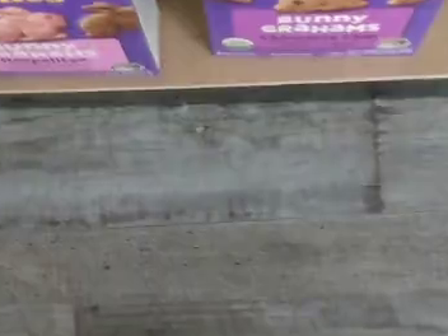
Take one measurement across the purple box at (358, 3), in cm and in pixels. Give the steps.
Real span ≈ 13.5 cm
Opposite edges: (205, 3), (442, 3)
Span in pixels = 442 − 205 = 237 px
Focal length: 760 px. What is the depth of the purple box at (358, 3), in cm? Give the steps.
Distance = focal length × real span / span in pixels = 760 × 13.5 / 237 = 43.3 cm
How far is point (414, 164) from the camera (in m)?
0.59
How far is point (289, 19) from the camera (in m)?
0.46
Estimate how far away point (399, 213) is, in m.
0.59
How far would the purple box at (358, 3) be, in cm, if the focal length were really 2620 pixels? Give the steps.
Distance = focal length × real span / span in pixels = 2620 × 13.5 / 237 = 149.2 cm
